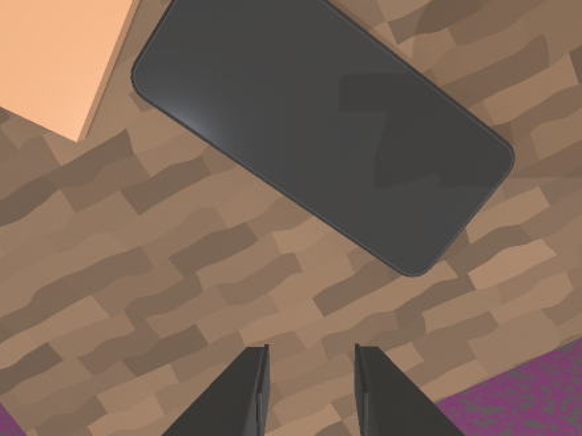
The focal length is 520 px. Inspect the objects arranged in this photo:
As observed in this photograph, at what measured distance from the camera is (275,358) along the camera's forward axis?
0.23 metres

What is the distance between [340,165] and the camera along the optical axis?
20.0 cm

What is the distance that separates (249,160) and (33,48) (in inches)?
3.36

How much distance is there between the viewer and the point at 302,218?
216mm

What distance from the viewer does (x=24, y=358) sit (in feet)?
0.77

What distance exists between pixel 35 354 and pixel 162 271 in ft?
0.23

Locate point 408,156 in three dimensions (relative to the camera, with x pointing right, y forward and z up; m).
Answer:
(0.046, 0.199, 0.024)

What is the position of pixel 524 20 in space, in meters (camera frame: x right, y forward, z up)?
(0.088, 0.192, 0.075)

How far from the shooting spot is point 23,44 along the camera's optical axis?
190mm

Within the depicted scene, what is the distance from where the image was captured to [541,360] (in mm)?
552

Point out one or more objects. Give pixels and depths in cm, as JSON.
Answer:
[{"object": "phone", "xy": [318, 107], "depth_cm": 19.4}, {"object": "tile", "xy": [20, 12], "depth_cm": 18.6}]

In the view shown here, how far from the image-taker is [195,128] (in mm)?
197

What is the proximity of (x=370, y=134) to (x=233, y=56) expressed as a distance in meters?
0.06

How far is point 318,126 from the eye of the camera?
0.20m
